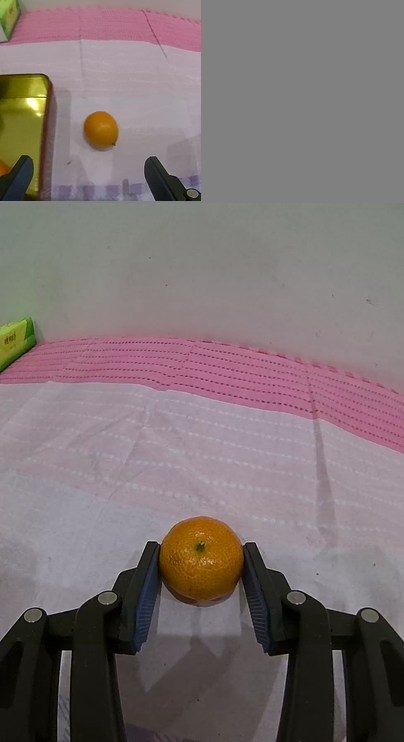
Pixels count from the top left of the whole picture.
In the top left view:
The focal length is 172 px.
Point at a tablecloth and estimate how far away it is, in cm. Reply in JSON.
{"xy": [143, 79], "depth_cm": 24.7}
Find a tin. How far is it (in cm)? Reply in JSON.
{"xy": [46, 135], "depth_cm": 15.1}
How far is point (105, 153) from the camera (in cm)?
18.8
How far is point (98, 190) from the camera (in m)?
0.167
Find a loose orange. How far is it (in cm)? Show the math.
Position in the image: (100, 128)
Edges: (95, 112), (106, 148)
Apparent size = √((106 − 95)² + (148 − 112)²) = 38 px
Physical size ≈ 4.1 cm
Depth = focal length × physical size ÷ apparent size = 172 × 4.1 ÷ 38 = 18.6 cm
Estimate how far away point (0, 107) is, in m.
0.218
